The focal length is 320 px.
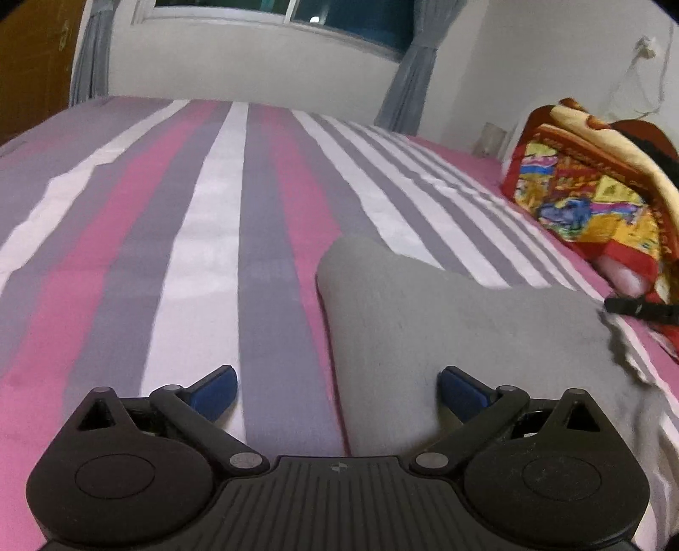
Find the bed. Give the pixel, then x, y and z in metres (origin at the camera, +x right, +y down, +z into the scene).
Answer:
[212, 237], at (-0.104, -0.045, 0.246)

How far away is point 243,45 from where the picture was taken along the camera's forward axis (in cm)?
122.6

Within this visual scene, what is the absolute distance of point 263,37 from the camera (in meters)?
1.233

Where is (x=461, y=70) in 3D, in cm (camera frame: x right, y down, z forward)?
(81.2, -147.1, 160.0)

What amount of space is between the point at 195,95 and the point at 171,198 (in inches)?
60.13

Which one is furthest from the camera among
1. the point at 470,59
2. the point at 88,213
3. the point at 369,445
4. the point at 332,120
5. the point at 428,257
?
the point at 470,59

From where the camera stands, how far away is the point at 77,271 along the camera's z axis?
0.171 m

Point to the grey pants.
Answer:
(446, 331)

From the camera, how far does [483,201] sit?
0.593 meters

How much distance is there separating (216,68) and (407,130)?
1173 mm

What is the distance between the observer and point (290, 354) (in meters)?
0.182

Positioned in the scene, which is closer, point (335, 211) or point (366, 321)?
point (366, 321)

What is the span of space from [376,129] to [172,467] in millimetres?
1114

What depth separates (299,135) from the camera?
0.614 metres

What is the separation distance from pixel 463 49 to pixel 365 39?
682 mm

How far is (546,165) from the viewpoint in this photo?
27.94 inches

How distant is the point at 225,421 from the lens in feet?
0.452

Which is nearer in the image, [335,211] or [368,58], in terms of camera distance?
[335,211]

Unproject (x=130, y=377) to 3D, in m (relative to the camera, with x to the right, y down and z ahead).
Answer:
(-0.108, 0.044, 0.135)
